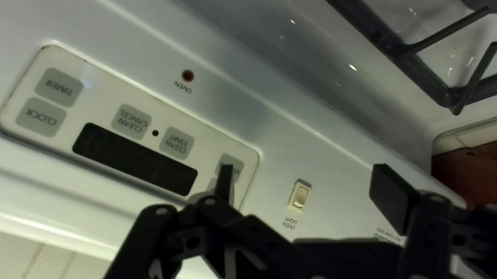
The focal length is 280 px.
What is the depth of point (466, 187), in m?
0.37
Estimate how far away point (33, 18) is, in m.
0.14
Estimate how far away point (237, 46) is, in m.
0.20
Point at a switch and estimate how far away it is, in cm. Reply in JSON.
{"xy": [301, 191], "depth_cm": 22.0}
